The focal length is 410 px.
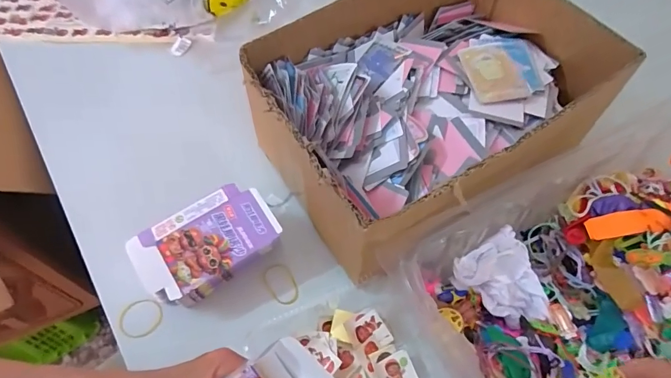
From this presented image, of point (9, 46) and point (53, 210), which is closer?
point (9, 46)

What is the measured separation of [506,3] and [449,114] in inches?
8.37

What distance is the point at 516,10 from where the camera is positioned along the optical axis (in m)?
0.564

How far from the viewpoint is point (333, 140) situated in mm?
467

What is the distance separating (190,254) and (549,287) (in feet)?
1.244

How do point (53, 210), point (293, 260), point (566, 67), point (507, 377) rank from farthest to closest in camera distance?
1. point (53, 210)
2. point (566, 67)
3. point (293, 260)
4. point (507, 377)

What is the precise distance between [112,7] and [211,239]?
1.577ft

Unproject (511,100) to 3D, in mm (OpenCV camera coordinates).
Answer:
(208, -105, 483)

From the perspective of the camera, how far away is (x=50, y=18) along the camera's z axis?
704mm

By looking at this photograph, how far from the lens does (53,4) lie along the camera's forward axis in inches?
28.27

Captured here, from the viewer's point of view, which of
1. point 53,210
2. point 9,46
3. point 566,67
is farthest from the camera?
point 53,210

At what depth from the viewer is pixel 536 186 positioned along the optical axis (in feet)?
1.356

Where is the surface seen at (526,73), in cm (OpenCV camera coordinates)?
(23.2, -14.0, 49.7)

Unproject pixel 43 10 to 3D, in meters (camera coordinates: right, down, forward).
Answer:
(-0.510, -0.312, 0.714)

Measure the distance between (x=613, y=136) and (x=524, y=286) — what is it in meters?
0.185

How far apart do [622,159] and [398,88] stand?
26.2 cm

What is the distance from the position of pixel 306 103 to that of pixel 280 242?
171 mm

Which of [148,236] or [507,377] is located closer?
[507,377]

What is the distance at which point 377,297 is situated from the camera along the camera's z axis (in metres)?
0.463

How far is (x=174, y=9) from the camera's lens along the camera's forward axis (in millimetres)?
689

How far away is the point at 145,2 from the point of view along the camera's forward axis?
0.679m

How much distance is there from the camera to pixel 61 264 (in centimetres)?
86.2

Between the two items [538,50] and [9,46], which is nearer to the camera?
[538,50]
